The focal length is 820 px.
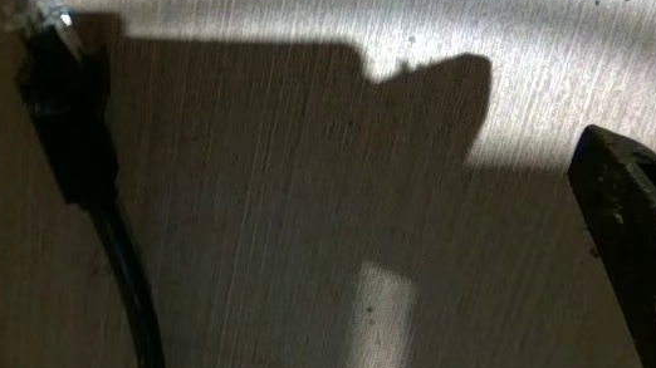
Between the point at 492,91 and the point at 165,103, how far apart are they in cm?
6.4

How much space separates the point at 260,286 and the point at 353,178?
3.2 centimetres

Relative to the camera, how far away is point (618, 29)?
16.5 centimetres

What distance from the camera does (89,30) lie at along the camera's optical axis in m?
0.149

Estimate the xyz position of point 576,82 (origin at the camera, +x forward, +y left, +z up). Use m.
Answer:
(0.169, -0.047, 0.020)

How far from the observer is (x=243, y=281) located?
0.180m

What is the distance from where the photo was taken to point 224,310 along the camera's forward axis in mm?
183

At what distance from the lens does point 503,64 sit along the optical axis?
164 mm

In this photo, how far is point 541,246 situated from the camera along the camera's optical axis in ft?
0.606

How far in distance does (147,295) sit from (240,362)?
0.033 m

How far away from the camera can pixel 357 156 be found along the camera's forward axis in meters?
0.169

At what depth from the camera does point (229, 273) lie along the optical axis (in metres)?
0.178

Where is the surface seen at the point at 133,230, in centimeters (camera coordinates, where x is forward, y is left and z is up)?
(16.9, 4.1, -1.0)

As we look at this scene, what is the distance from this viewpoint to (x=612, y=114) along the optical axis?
0.568ft

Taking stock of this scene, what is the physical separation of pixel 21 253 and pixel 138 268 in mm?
27

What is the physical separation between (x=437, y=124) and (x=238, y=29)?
45 mm

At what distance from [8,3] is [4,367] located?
87 mm

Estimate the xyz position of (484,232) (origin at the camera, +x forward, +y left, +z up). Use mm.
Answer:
(182, -32, -10)
